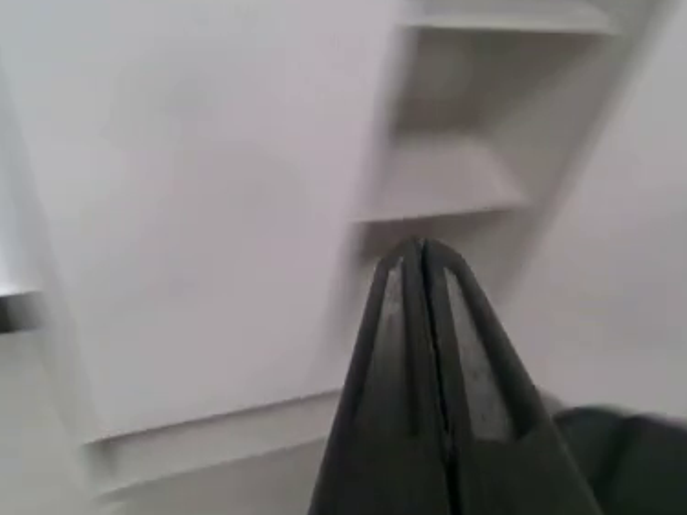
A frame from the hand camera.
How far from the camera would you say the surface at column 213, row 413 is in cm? Its depth is about 43.6 cm.
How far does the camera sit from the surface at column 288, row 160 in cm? Looks like 33.2 cm.
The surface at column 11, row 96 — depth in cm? The depth is 25.2 cm.
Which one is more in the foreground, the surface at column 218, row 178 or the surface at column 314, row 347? It looks like the surface at column 218, row 178 is nearer.
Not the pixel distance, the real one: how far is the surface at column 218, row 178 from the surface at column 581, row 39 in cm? About 24.8 cm.
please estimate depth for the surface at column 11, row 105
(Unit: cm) That's 25.3 cm.
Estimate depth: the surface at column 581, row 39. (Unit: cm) Estimated at 38.4 cm.
